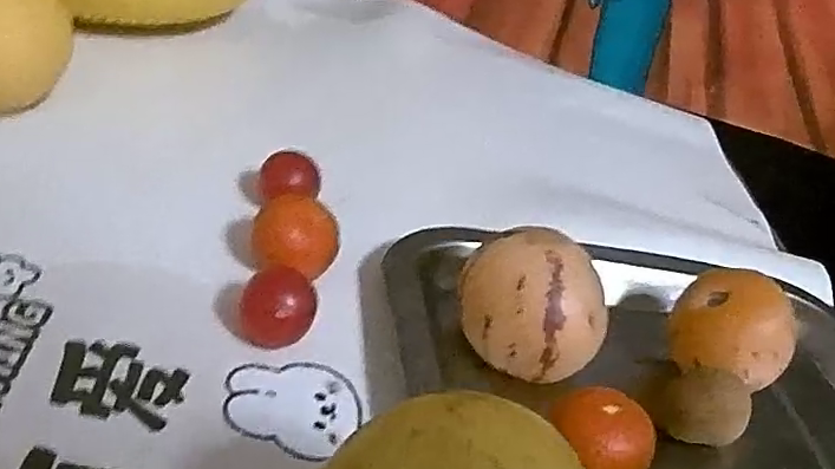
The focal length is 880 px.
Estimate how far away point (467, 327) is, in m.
0.28
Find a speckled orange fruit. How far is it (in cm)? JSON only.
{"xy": [732, 325], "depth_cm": 28.4}
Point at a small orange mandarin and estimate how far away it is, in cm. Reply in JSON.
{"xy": [602, 438], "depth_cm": 23.5}
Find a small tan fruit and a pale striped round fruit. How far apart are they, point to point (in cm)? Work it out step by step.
Small tan fruit: pixel (703, 402), depth ≈ 26.8 cm
Pale striped round fruit: pixel (533, 301), depth ≈ 26.6 cm
Gap across the image ≈ 6.3 cm
Depth gap = 26.8 − 26.6 = 0.2 cm
Distance = √(gap across the image² + depth gap²) = √(6.3² + 0.2²) = 6.3 cm
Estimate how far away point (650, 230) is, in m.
0.40
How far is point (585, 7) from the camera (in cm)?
83.4
